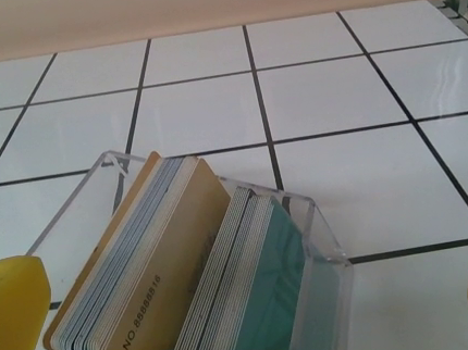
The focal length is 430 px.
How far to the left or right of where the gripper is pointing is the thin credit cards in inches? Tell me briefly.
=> About 1.3 inches to the left, I think.
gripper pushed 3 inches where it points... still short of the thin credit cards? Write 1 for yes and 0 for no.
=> 0
